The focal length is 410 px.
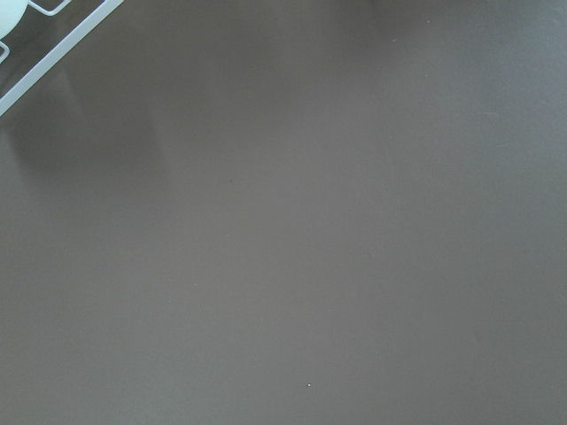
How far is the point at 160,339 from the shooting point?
0.349 m

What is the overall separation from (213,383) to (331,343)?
0.106m

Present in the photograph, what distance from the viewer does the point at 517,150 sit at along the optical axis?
0.338 m

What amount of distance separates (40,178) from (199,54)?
0.169m

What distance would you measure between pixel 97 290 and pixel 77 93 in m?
0.166

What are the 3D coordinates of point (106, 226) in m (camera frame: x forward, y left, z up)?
(0.346, 0.149, -0.009)

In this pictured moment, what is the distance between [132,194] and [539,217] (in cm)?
33.9

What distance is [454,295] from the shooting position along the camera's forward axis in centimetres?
34.3

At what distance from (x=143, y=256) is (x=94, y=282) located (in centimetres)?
4.7

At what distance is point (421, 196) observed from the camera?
34.1 cm

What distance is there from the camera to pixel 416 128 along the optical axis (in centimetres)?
33.9

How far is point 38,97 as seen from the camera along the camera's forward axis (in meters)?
0.344

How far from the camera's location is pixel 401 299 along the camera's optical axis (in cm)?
34.4

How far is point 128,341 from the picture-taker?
0.349 metres

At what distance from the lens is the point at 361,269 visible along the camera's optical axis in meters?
0.344

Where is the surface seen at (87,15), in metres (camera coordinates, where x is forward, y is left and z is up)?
(0.339, 0.163, 0.165)

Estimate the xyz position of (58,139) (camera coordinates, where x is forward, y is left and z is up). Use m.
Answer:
(0.345, 0.189, 0.063)

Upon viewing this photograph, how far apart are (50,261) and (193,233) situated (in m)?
0.124
